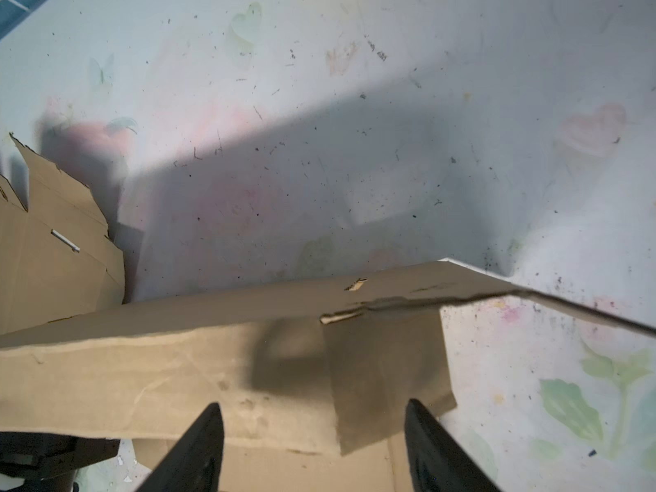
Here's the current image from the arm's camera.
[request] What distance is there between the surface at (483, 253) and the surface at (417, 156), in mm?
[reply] roughly 90mm
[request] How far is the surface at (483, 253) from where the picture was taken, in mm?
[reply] roughly 229mm
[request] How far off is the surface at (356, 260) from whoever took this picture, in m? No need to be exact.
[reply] roughly 0.25m
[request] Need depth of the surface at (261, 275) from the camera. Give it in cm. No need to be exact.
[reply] roughly 28cm
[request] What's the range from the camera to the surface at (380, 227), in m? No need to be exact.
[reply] roughly 0.25m
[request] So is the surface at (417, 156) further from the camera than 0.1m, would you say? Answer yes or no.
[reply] yes
